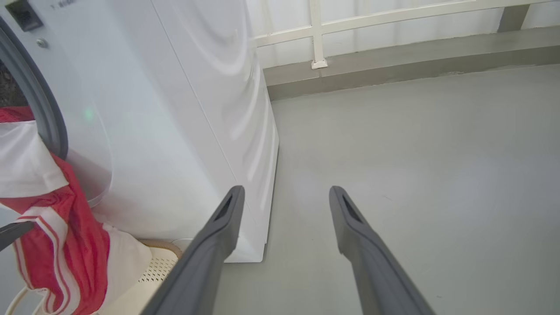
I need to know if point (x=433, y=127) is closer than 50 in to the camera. Yes.
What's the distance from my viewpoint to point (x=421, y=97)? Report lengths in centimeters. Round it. 64 cm.
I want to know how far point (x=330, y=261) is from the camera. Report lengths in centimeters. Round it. 37 cm.
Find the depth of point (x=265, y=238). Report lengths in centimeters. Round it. 41 cm.
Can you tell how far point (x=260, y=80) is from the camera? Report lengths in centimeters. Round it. 48 cm.
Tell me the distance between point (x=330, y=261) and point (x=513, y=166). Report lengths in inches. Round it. 16 in.
